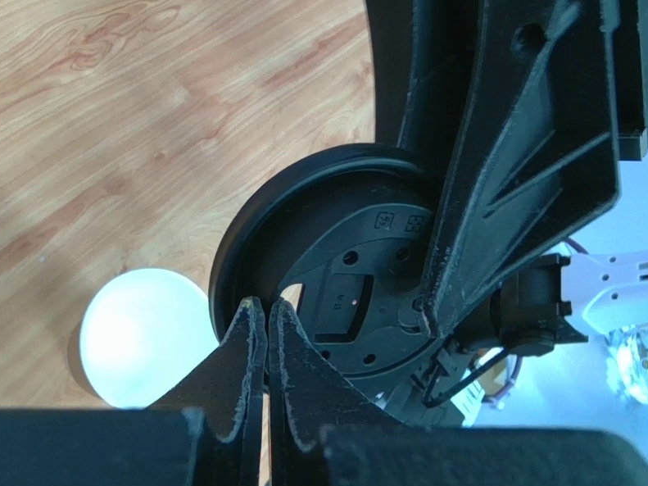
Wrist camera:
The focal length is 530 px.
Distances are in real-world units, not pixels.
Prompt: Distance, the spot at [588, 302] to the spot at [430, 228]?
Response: ~392 mm

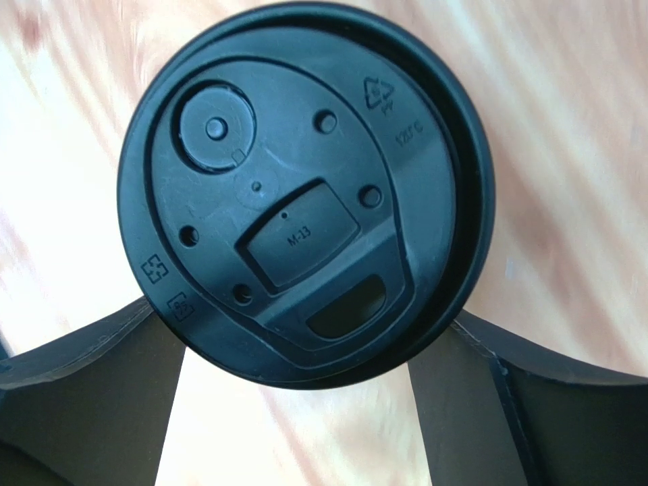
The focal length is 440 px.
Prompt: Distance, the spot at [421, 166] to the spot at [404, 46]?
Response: ~25 mm

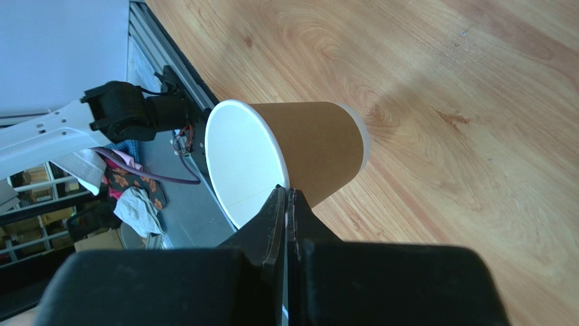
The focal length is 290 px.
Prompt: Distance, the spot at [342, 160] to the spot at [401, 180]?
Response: ~104 mm

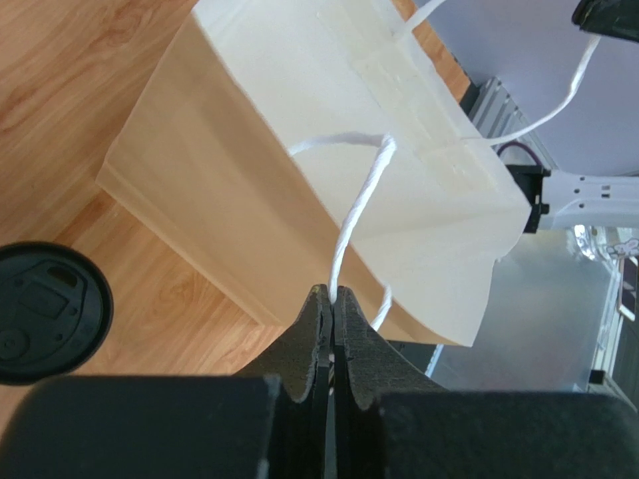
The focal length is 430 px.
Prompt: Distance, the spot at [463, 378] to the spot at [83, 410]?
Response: ~641 mm

